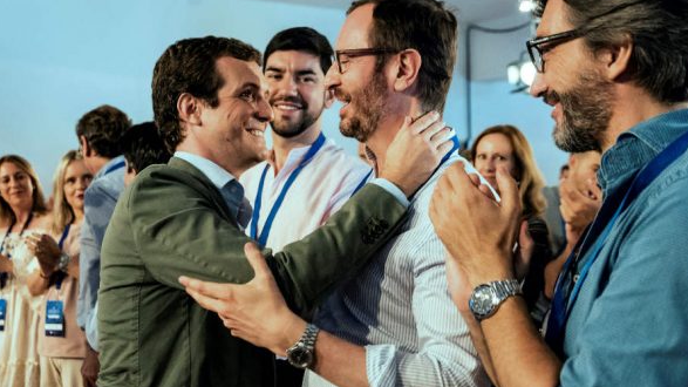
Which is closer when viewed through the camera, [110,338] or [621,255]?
[621,255]

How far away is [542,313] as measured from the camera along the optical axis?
9.97 feet

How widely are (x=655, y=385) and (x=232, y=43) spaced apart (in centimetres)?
148

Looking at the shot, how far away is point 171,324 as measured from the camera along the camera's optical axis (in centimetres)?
175

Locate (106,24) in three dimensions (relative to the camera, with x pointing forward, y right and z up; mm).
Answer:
(8140, -2290, 1630)

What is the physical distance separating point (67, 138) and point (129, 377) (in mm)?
6749

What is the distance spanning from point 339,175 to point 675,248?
1.97 m

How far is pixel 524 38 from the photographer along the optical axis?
1001 centimetres

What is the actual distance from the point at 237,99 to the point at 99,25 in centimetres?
646

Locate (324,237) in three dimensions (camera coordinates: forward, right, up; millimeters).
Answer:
(1666, -39, -87)

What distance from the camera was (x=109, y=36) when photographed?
8.19 metres

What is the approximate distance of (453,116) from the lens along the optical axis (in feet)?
34.1

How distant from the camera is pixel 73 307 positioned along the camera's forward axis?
473cm

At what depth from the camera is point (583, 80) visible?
1.33 m

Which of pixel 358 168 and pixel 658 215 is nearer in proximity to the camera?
pixel 658 215

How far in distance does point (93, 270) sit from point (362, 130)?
2.38 meters

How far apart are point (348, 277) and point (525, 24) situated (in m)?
8.81

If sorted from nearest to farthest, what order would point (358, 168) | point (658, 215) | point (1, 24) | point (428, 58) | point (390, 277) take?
point (658, 215), point (390, 277), point (428, 58), point (358, 168), point (1, 24)

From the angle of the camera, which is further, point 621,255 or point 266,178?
point 266,178

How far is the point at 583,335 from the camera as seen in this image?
3.72 ft

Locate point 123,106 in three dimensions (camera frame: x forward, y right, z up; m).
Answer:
(8.28, -2.16, 0.86)

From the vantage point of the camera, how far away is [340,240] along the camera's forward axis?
65.1 inches

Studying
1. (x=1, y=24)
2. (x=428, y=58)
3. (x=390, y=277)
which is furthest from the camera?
(x=1, y=24)
